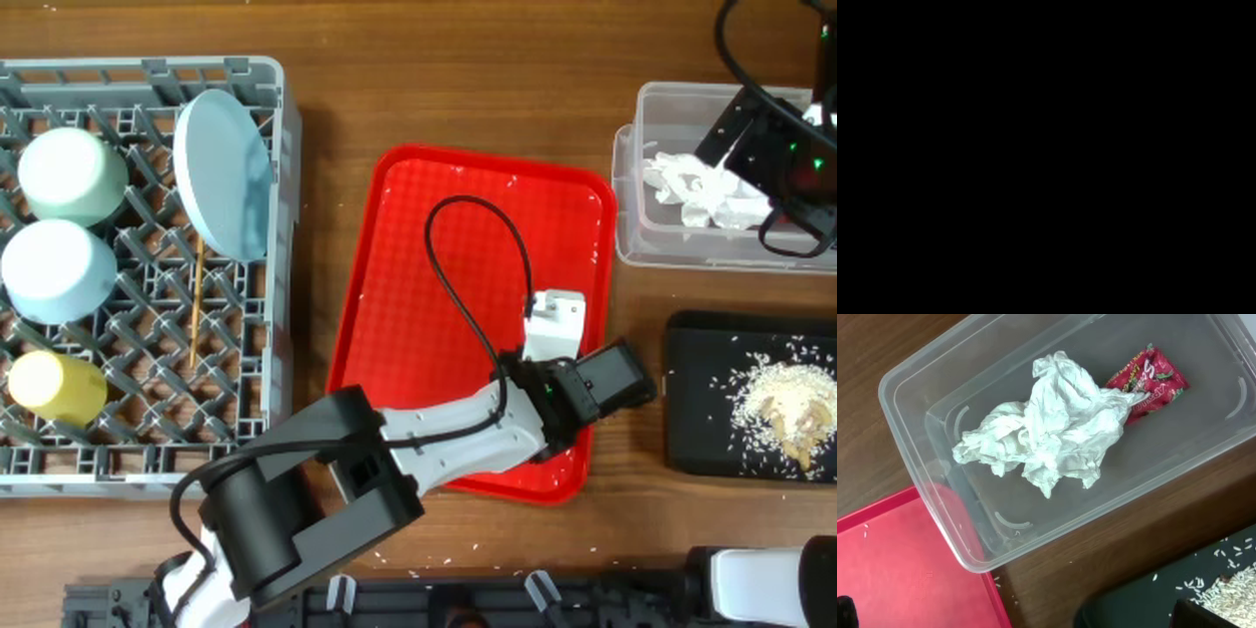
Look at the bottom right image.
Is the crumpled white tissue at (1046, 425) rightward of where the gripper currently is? yes
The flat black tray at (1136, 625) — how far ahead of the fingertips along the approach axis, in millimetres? 168
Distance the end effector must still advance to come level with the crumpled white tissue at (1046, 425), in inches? 9.1
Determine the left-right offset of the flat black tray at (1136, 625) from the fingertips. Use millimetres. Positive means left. -122
